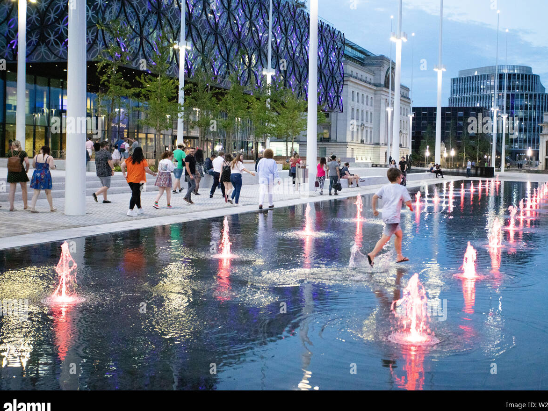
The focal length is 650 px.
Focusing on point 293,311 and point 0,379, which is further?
point 293,311

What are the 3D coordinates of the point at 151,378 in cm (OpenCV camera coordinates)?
(-97, 136, 509)

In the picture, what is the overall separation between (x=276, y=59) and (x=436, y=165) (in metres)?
24.4

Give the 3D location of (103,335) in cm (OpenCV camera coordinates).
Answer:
(-166, 126, 629)

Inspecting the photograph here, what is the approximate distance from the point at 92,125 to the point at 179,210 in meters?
37.6

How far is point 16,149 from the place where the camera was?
61.0 feet

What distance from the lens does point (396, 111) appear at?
39200mm

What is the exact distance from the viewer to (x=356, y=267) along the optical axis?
34.2 ft

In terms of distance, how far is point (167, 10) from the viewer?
5366cm

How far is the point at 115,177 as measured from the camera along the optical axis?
93.0ft

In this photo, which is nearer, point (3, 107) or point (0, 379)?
point (0, 379)

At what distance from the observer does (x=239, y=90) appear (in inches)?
2035

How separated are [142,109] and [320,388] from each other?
3669 cm

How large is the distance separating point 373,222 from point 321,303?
10259 millimetres

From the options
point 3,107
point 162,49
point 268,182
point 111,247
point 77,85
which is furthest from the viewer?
point 3,107

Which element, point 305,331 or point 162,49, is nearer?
point 305,331

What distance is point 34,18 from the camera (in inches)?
1859

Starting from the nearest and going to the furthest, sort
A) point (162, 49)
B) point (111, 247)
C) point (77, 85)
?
point (111, 247) → point (77, 85) → point (162, 49)

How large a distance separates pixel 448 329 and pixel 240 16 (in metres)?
61.9

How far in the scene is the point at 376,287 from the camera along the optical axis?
8678mm

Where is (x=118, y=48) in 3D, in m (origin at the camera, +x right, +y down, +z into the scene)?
(-9.15, -9.25, 38.28)

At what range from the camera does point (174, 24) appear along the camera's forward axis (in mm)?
54425

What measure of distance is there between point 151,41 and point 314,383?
50.0 meters
